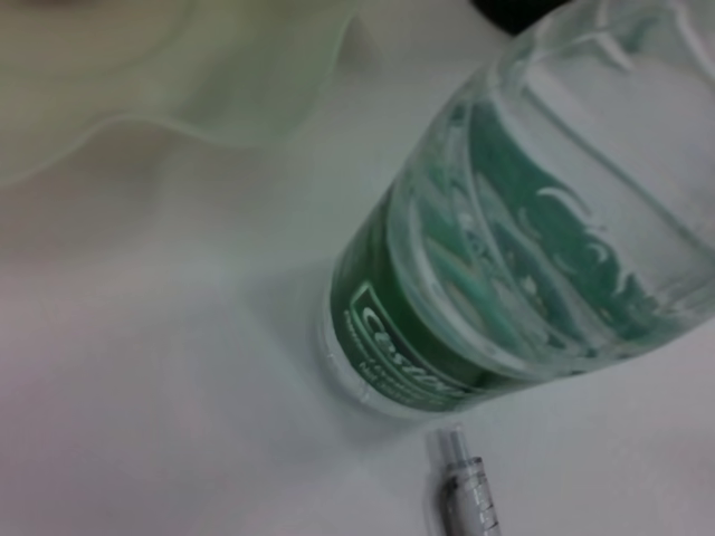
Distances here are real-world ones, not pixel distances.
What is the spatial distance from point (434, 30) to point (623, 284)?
0.633ft

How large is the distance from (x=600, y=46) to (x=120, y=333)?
0.511 feet

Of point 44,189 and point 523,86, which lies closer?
point 523,86

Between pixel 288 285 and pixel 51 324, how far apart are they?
7.0 cm

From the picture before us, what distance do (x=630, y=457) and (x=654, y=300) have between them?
0.486ft

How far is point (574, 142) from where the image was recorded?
0.315 ft

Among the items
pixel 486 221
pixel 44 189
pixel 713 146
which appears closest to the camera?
pixel 713 146

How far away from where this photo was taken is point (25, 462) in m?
0.185

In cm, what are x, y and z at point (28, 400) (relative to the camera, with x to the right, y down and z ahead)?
(-8.9, 3.6, 19.0)

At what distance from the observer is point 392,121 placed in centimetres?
24.9

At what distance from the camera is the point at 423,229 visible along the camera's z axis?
124mm

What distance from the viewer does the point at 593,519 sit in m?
0.218

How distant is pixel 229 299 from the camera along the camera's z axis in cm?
21.2

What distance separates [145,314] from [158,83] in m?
0.080

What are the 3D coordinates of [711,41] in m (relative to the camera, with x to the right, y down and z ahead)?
(0.045, -0.028, 0.085)

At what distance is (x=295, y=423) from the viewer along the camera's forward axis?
0.672 ft

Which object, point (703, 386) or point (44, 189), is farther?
point (703, 386)

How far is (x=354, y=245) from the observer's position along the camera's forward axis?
17.4cm

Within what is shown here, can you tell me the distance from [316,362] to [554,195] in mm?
126

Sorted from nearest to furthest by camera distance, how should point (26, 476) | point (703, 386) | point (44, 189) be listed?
point (26, 476) < point (44, 189) < point (703, 386)

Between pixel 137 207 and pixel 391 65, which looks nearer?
pixel 137 207

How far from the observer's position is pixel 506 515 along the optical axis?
0.694 ft

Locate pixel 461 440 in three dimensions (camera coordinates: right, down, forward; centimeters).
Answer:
(3.5, 5.3, 21.3)
